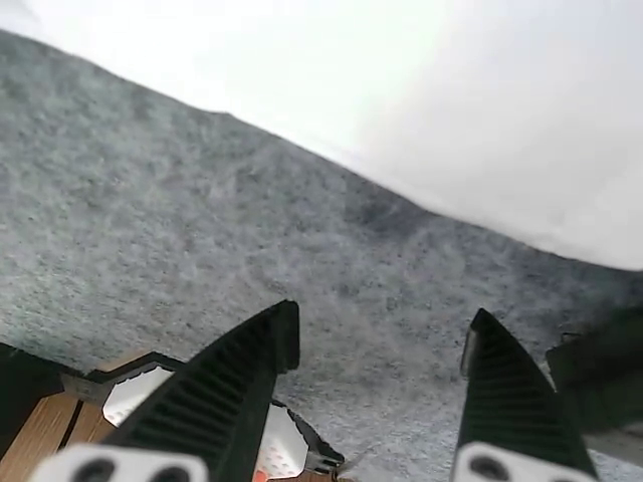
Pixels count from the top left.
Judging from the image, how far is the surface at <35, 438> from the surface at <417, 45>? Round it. about 30 cm
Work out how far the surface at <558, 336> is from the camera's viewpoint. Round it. about 14 cm
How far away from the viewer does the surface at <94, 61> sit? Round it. about 11 cm
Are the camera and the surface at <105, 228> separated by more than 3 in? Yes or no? yes
